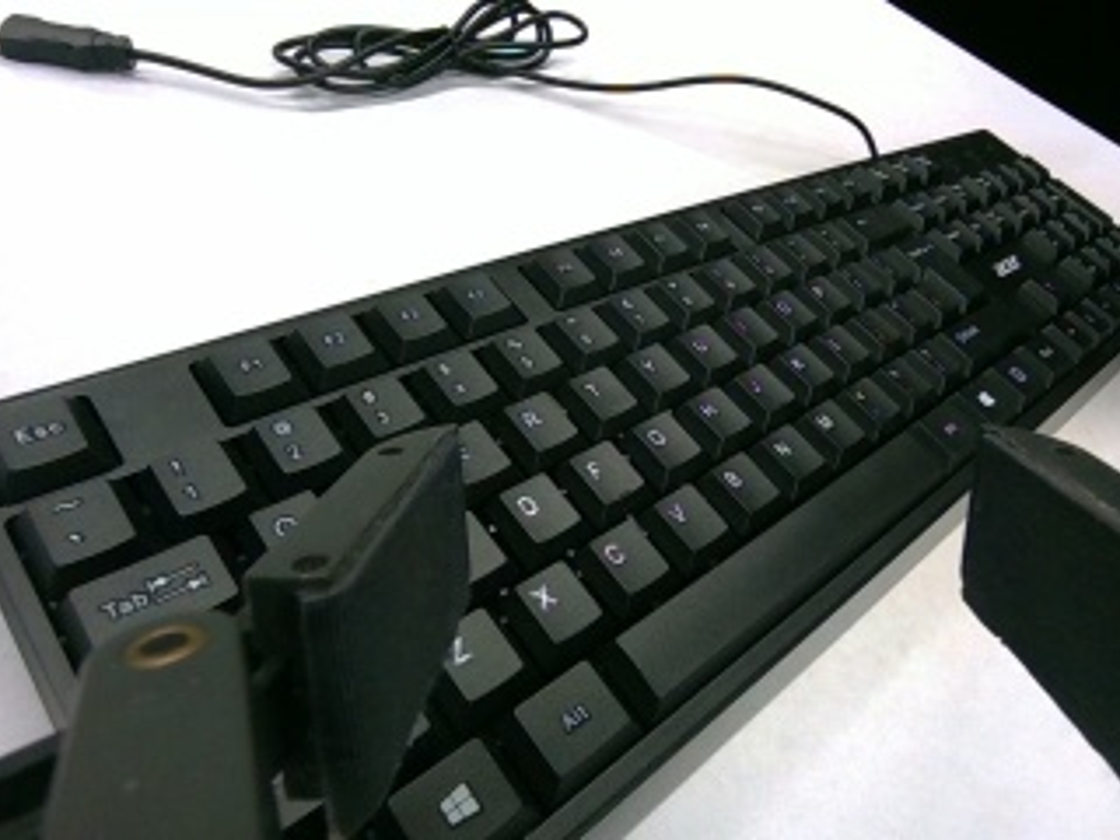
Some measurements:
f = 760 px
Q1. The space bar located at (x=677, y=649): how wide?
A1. I'd say 1.6 centimeters.

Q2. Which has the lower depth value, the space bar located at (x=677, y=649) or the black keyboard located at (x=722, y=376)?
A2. The space bar.

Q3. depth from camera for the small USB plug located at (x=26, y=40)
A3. Its depth is about 23.6 centimeters.

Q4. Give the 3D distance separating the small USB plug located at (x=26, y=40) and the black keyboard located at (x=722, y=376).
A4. The distance is about 24.2 centimeters.

